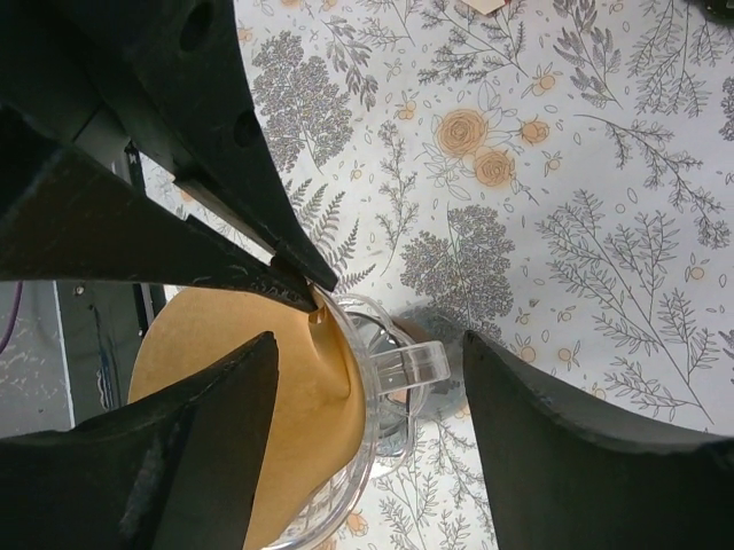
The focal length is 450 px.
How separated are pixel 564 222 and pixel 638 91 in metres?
0.103

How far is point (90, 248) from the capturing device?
72 mm

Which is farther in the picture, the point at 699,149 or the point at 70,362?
the point at 70,362

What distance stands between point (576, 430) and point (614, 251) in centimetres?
28.1

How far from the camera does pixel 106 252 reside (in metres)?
0.076

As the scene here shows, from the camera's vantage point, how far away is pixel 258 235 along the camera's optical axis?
121 millimetres

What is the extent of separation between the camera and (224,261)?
110 mm

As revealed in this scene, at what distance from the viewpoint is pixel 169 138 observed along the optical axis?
0.082m

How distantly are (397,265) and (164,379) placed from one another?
229mm

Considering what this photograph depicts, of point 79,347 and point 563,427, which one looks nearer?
point 563,427

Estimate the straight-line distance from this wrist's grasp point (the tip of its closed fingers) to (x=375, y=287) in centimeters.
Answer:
22.5

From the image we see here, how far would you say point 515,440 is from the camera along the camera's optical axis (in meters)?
0.090

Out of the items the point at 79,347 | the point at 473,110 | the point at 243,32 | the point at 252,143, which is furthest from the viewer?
the point at 79,347

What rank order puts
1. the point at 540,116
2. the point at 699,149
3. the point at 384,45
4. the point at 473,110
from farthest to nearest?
the point at 384,45 > the point at 473,110 > the point at 540,116 > the point at 699,149

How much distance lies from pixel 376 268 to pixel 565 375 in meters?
0.164

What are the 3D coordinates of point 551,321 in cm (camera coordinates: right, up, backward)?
(12.7, -2.9, -31.7)

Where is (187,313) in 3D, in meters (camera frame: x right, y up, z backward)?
(-0.070, -0.013, -0.169)

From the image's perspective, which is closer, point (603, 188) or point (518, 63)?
point (603, 188)

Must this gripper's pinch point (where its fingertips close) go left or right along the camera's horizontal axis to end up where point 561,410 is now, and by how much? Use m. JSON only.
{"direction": "right", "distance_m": 0.034}

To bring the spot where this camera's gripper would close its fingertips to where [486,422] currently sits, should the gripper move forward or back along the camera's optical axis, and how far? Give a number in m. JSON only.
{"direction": "back", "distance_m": 0.037}

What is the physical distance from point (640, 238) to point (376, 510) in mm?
281

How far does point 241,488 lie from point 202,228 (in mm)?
61

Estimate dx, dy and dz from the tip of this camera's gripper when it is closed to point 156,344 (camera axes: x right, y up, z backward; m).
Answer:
(-0.080, -0.005, -0.020)

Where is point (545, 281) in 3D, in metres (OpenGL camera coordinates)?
(0.125, -0.001, -0.321)

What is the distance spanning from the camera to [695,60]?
29.7cm

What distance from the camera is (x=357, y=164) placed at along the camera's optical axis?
39.2cm

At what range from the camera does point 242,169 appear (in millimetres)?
101
